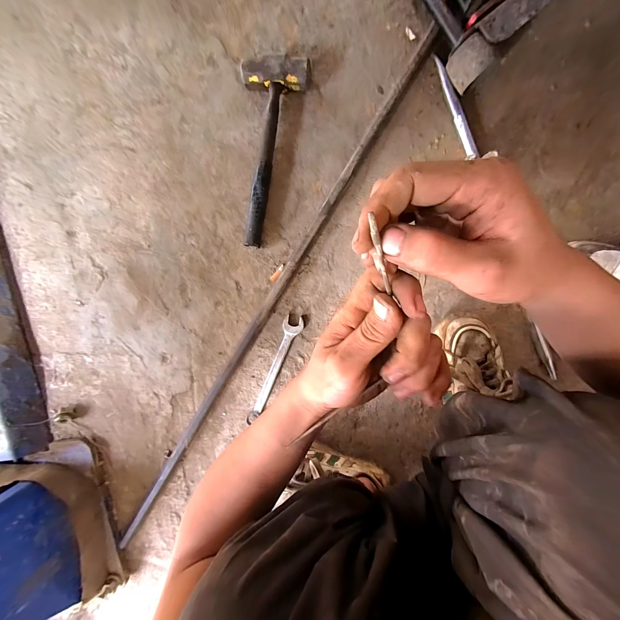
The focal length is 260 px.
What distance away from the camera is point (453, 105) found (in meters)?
0.44

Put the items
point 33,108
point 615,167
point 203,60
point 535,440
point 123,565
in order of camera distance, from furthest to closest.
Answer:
point 123,565, point 33,108, point 203,60, point 615,167, point 535,440

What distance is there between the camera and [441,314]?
490 mm

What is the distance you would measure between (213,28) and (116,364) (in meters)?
0.69

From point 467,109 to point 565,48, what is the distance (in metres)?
0.17

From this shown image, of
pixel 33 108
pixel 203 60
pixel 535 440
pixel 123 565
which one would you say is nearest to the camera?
pixel 535 440

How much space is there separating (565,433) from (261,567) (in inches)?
7.26

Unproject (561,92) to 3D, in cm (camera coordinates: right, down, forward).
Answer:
(41.1, -35.5, 42.8)

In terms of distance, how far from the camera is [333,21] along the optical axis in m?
0.46

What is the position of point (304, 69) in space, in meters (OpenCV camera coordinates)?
(-0.010, -0.398, 0.434)

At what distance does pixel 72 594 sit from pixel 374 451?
69.6 cm

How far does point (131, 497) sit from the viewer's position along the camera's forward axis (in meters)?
0.59

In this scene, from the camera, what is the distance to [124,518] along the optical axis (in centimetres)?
59.5

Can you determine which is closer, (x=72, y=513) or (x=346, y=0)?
(x=346, y=0)

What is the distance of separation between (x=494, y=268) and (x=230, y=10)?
672mm

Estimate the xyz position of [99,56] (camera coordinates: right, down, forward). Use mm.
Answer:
(-418, -502, 520)

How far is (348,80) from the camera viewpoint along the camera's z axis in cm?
46.7

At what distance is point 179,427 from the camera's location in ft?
1.89

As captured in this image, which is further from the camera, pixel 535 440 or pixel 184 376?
pixel 184 376

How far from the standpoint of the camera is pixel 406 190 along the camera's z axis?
5.35 inches

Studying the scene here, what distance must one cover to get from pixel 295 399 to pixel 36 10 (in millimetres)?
931

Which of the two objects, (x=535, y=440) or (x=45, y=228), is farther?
(x=45, y=228)

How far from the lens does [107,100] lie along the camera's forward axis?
527 mm
